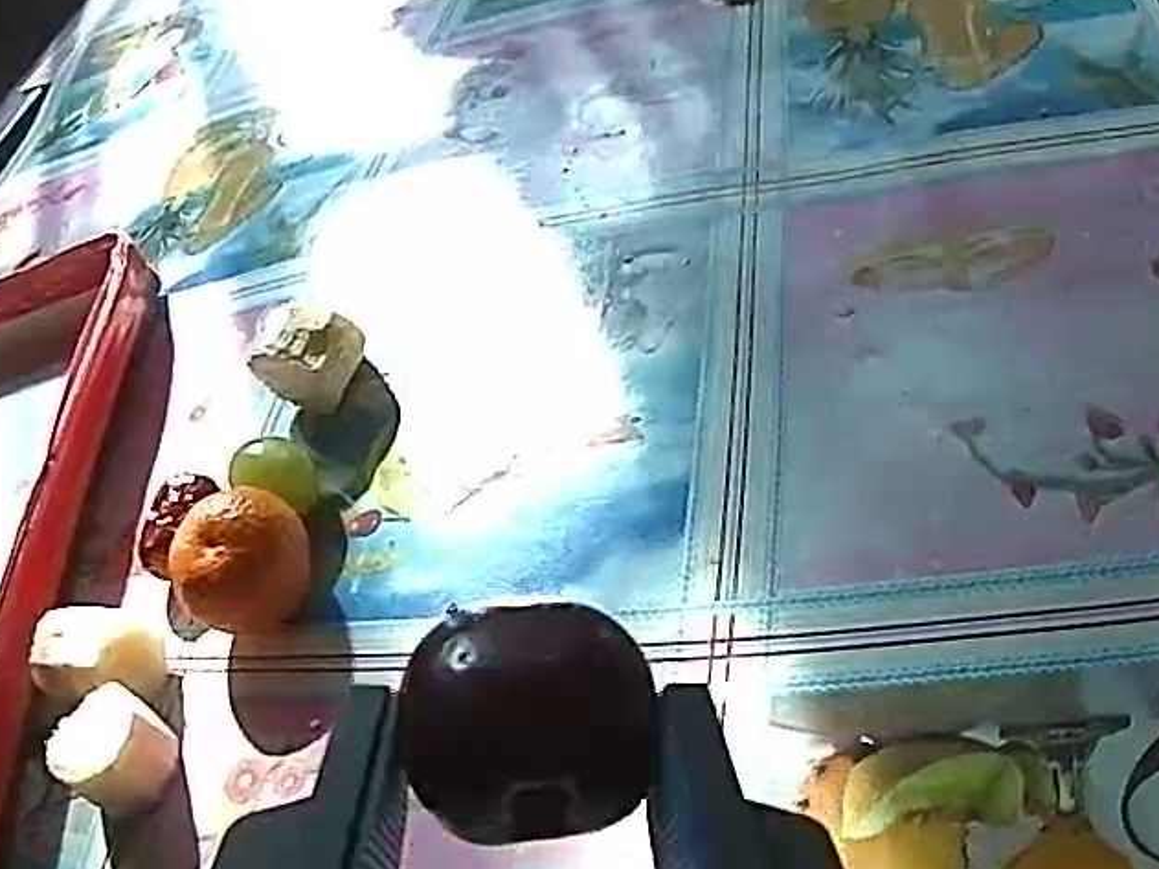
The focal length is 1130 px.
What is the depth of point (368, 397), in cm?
32.6
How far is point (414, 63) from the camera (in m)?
0.460
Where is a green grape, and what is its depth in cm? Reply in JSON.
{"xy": [280, 465], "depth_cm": 29.4}
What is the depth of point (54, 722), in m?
0.287
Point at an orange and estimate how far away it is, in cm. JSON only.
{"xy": [239, 548], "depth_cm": 26.3}
